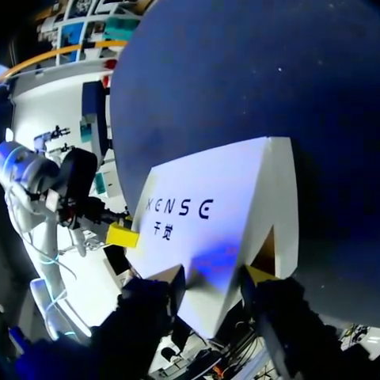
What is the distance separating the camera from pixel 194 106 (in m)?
0.216

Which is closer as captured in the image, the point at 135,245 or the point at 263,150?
the point at 263,150

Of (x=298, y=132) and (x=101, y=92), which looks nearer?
(x=298, y=132)

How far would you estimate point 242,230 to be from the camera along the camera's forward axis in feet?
0.292

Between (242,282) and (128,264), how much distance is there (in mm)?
2024

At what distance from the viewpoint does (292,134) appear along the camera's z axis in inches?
4.83

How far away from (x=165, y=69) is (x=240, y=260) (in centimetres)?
32.1

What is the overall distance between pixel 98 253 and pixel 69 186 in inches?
125.19

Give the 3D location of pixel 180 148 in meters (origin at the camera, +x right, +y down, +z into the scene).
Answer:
(-0.016, -0.068, 0.266)

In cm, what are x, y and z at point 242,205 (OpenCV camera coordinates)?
(3.0, 0.9, 9.4)

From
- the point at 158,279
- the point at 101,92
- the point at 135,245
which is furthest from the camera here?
the point at 101,92

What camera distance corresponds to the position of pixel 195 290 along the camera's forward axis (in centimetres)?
10.0

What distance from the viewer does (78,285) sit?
7.540ft

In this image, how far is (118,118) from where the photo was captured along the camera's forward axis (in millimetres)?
556

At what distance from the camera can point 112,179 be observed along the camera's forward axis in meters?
2.658

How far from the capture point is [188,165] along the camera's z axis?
159mm

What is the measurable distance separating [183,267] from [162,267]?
4.4cm

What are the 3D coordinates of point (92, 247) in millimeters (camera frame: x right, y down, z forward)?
(-1073, 589, 1484)

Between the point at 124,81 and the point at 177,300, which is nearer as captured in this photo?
the point at 177,300

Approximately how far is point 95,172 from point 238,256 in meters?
0.247

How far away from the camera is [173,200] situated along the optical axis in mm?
161

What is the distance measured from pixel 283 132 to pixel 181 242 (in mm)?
133

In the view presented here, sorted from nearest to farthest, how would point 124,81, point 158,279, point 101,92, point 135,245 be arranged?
point 158,279, point 135,245, point 124,81, point 101,92
